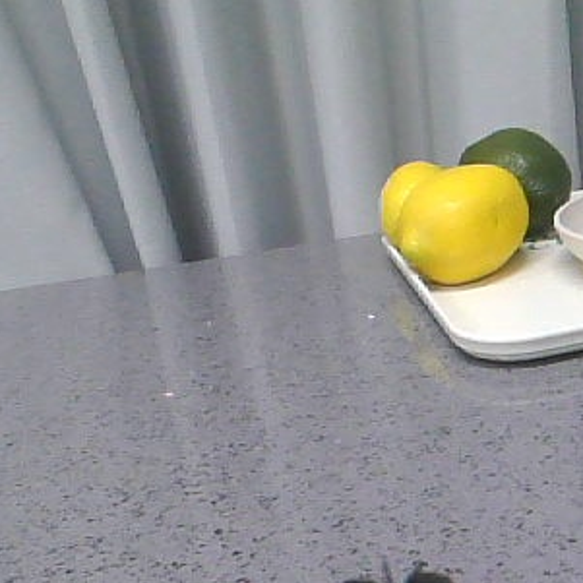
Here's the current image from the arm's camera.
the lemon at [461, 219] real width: 7.8 cm
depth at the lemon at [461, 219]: 50.7 cm
